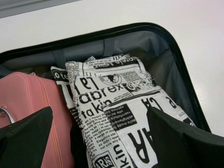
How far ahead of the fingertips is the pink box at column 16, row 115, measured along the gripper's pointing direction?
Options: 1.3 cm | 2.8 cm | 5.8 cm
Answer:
5.8 cm
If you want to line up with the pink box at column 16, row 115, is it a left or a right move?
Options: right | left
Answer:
left
